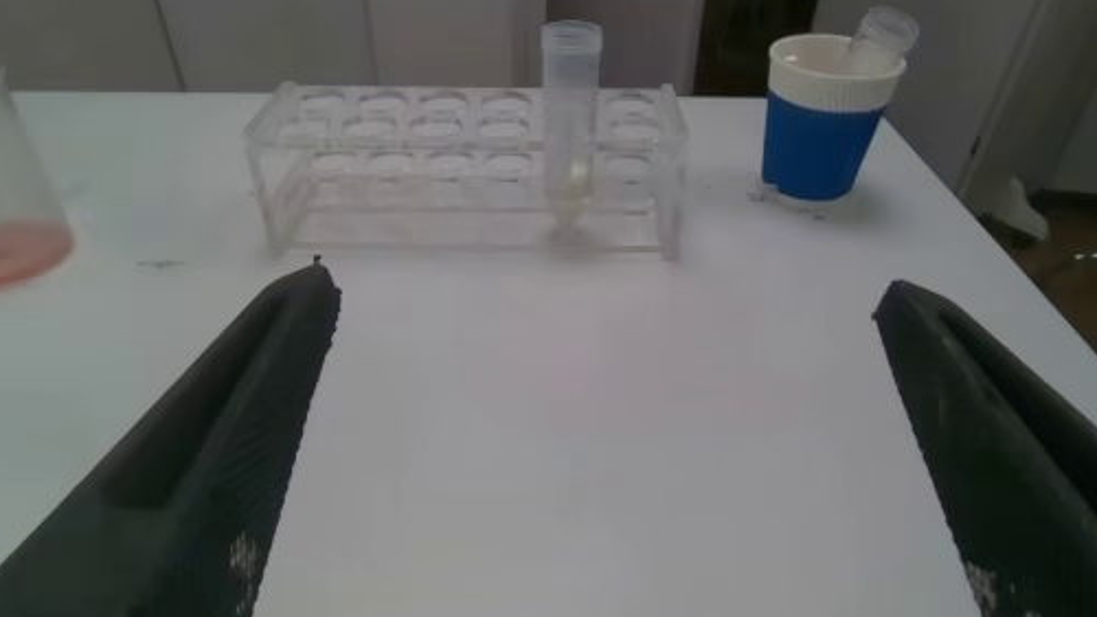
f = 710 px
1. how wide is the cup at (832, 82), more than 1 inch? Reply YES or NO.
YES.
